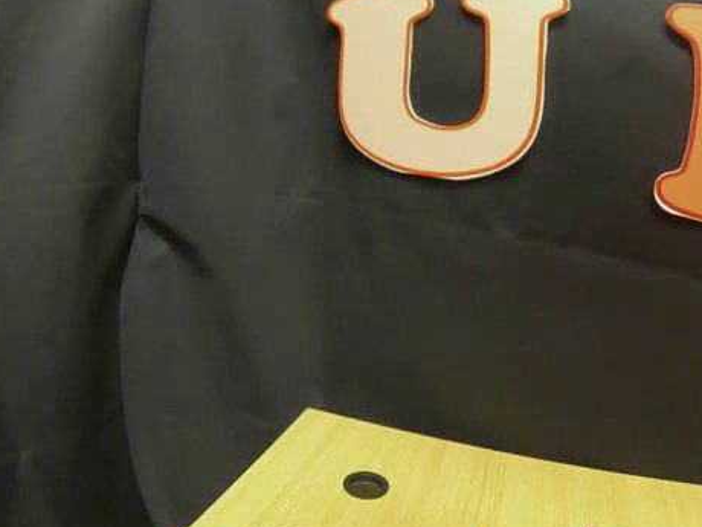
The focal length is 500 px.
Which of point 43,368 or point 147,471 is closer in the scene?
point 43,368

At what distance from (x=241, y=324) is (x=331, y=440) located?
0.241 metres

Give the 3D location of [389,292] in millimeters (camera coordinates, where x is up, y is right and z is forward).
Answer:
(-43, 52, 647)

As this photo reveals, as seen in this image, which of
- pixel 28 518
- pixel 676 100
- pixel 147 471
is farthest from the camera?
pixel 147 471

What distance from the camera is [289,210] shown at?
2.185 ft

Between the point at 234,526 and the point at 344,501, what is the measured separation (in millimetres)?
135

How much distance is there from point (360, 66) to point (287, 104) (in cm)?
11.5

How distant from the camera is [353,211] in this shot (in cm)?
63.2

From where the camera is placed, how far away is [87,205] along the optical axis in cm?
63.8

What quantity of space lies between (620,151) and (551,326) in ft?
0.856

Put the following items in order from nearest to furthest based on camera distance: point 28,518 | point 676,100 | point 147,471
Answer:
point 676,100
point 28,518
point 147,471

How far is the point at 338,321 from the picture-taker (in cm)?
68.8

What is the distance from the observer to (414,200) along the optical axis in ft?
1.962

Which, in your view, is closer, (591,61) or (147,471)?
(591,61)

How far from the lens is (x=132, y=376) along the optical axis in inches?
28.61

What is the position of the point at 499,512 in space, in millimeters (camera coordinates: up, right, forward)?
(-327, 180, 487)

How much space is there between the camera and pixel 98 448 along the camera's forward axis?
67.4 cm

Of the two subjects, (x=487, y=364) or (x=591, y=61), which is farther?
(x=487, y=364)

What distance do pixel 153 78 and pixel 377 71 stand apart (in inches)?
14.06

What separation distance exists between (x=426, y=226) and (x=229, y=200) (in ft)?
0.938

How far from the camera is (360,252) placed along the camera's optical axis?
0.644 metres

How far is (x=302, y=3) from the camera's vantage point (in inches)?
22.97

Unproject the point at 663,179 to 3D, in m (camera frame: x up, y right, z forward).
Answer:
(0.127, 0.352, 0.473)
